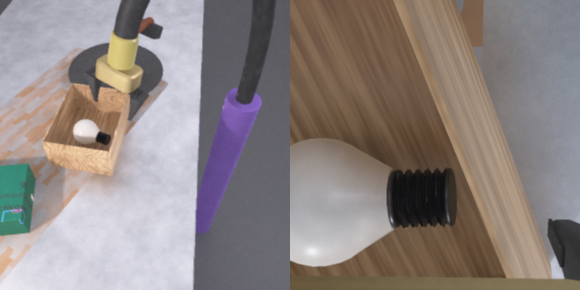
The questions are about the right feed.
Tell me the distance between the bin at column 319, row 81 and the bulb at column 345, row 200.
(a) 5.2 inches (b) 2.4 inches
(b) 2.4 inches

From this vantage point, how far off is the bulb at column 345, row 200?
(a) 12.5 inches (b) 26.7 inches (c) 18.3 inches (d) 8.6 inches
(d) 8.6 inches

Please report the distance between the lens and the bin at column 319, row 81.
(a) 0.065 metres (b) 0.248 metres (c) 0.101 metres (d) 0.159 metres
(b) 0.248 metres

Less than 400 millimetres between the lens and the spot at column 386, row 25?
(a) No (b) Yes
(b) Yes

